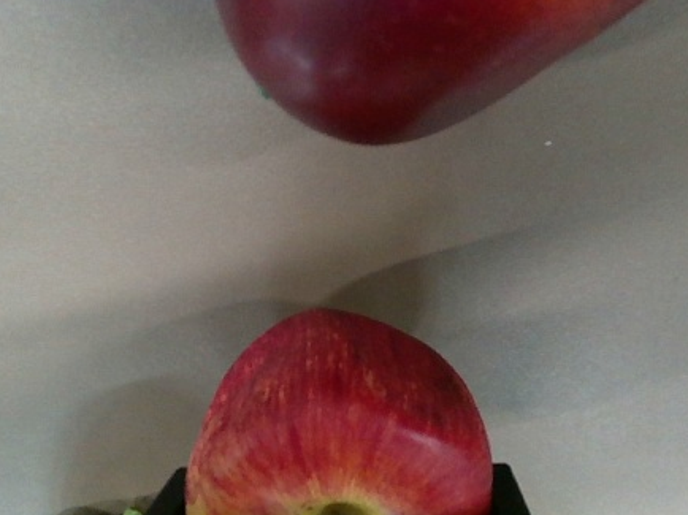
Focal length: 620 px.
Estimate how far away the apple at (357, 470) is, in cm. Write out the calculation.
Actual size: about 6.6 cm
Endpoints: (189, 468), (490, 472)
Size in pixels = sqrt((490 - 189)^2 + (472 - 468)^2) = 301 px
Depth = focal length * actual size / size in pixels = 620 * 6.6 / 301 = 13.6 cm
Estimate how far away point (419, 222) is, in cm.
15.8
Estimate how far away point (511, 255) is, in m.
0.165
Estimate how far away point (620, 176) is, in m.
0.152
